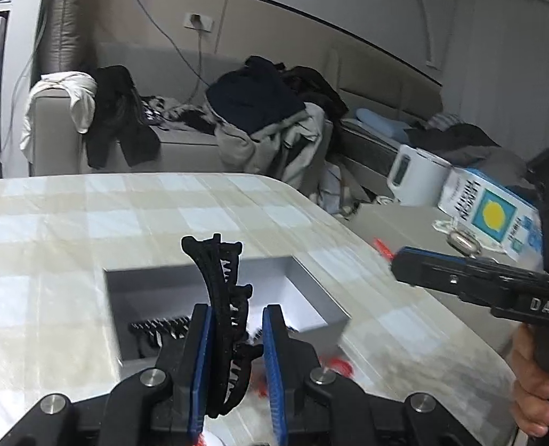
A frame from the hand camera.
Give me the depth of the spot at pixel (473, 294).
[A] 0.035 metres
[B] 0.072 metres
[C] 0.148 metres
C
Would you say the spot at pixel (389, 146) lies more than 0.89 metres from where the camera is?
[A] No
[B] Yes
B
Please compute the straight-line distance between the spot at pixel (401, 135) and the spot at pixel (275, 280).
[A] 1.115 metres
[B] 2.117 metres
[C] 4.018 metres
B
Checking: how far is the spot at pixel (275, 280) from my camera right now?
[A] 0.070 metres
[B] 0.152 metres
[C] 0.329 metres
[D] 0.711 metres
C
